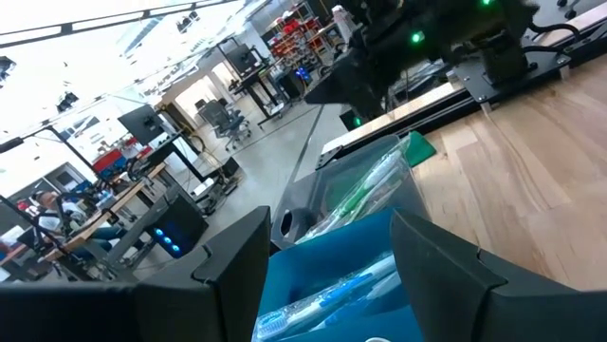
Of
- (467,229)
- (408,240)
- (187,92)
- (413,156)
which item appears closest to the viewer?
(408,240)

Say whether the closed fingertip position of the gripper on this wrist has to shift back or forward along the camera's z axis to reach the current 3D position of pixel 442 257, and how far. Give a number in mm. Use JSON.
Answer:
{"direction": "back", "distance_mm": 36}

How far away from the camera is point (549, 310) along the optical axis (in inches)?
1.82

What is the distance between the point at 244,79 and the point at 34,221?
11.593 ft

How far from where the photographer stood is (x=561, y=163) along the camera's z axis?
332mm

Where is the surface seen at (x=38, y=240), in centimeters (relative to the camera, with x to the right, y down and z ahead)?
(-270.2, 67.7, 307.1)

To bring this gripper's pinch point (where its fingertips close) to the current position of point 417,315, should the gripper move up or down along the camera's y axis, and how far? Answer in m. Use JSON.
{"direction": "down", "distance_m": 0.021}

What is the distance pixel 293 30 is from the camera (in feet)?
16.881

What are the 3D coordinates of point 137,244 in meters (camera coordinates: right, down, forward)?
(-1.834, 0.774, 3.336)

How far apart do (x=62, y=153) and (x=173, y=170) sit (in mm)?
1291

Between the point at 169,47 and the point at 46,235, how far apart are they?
3287 mm

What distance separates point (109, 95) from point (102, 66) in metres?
0.424

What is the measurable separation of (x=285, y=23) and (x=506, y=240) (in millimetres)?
5498

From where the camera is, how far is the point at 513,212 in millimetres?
320

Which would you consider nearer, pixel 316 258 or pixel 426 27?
pixel 426 27

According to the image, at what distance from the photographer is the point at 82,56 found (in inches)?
167.49

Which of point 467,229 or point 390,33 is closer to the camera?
point 390,33

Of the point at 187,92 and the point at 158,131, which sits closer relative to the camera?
the point at 158,131

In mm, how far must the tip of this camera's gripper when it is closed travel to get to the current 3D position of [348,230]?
250

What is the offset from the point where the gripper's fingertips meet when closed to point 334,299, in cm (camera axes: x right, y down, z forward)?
(1.8, 10.7, 19.6)

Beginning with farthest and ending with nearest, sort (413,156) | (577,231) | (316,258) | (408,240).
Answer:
(413,156), (316,258), (577,231), (408,240)

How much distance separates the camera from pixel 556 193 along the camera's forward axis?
1.013 feet

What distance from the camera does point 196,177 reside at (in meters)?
4.302

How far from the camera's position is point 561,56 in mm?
447

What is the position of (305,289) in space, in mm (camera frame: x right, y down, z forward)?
(0, 152, 404)

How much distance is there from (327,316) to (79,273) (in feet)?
11.865

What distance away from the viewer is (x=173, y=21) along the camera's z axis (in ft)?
15.981
